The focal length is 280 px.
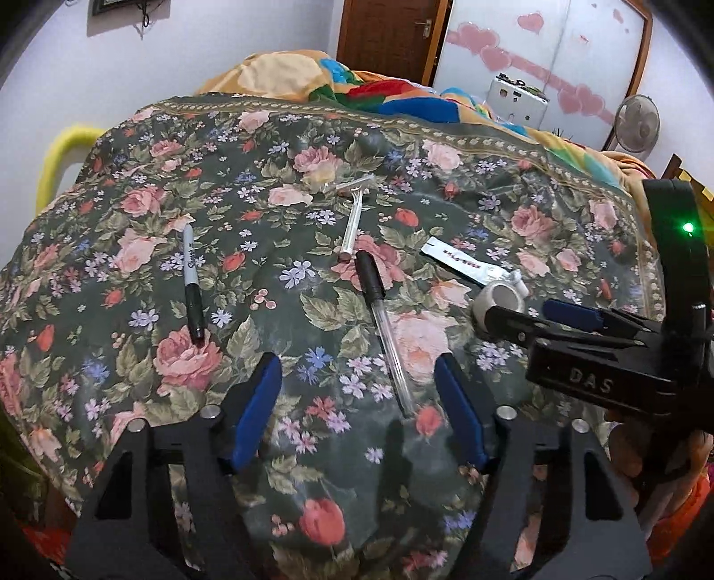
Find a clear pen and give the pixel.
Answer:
(383, 330)

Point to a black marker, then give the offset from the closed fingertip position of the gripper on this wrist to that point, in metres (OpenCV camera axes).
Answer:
(192, 285), offset (-0.124, -0.036, 0.049)

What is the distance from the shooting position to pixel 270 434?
129 millimetres

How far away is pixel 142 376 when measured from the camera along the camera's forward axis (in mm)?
135

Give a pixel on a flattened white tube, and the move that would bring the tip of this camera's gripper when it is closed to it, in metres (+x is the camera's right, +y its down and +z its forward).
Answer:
(469, 265), offset (0.096, -0.054, 0.091)

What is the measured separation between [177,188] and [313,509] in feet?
1.093

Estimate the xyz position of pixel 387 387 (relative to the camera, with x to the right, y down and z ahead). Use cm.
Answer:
(1.8, 5.9, 15.7)

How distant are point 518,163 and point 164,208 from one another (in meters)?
0.430

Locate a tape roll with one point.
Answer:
(500, 300)

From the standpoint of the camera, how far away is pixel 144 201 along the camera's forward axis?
0.726ft

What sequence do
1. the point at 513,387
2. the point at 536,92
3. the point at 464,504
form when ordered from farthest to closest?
the point at 536,92, the point at 513,387, the point at 464,504

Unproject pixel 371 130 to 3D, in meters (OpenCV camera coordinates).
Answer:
(0.017, -0.199, 0.306)

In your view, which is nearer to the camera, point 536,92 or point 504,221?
point 504,221

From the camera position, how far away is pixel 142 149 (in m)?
0.292

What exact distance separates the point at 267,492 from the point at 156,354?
116mm

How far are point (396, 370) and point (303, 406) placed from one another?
6.0cm

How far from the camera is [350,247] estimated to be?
21.3 cm

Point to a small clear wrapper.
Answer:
(323, 178)

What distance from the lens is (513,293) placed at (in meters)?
0.184

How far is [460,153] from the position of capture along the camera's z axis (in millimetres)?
312

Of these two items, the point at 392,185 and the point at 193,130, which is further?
the point at 193,130

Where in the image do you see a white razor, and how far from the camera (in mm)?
[352, 219], 235 mm

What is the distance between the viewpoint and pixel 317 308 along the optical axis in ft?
0.609
